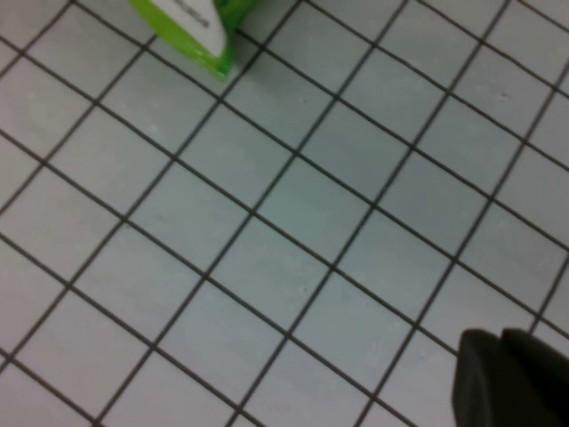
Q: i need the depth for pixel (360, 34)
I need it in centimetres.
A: Maybe 29.1 centimetres.
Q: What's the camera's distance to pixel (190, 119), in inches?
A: Approximately 10.6 inches.
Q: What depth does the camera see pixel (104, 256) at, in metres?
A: It's roughly 0.248 metres from the lens.
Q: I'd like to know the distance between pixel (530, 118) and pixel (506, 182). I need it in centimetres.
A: Close to 4.0 centimetres.
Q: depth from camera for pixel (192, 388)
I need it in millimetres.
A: 237 millimetres from the camera.
